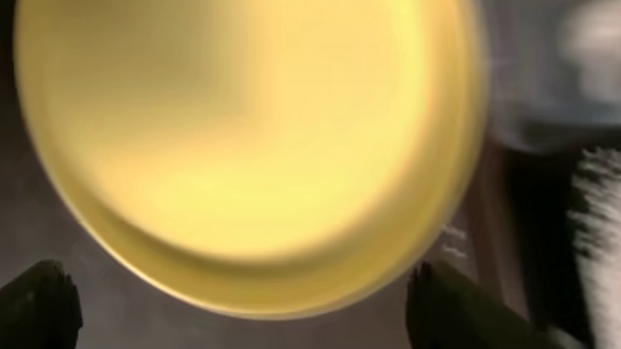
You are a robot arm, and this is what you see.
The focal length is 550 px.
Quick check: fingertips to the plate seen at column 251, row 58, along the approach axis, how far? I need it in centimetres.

About 12.7 cm, forward only.

